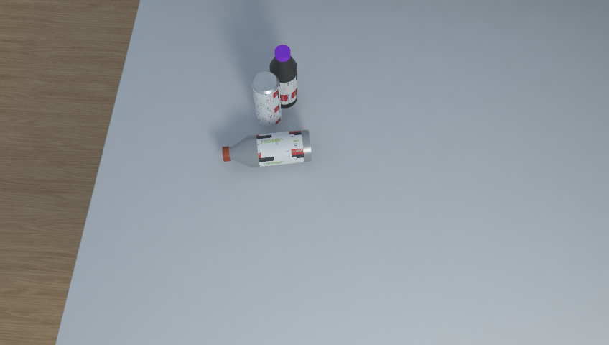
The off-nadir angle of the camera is 24 deg.
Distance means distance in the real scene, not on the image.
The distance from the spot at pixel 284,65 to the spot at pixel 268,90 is 61 mm.
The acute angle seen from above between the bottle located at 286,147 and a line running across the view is 7 deg.
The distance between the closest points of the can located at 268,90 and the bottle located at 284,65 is 5 mm.
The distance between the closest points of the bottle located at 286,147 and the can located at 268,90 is 35 mm.
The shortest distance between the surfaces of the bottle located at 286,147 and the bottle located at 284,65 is 79 mm.
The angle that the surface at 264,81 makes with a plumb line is 90 deg.
